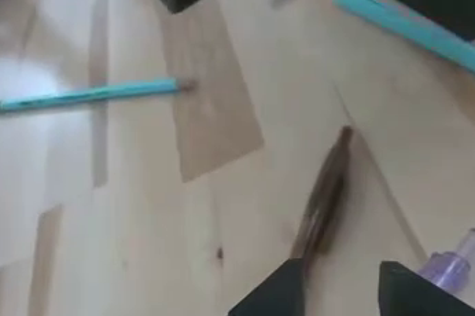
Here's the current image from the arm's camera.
To push the purple pen at (450, 260) off the farther of the photo's left and right edges, which side of it do I poke, right or left?
right

If someone looked at this image through the back of the sheet, on which side of the brown pen at (326, 205) would they see the purple pen at (450, 260), left or right?
left

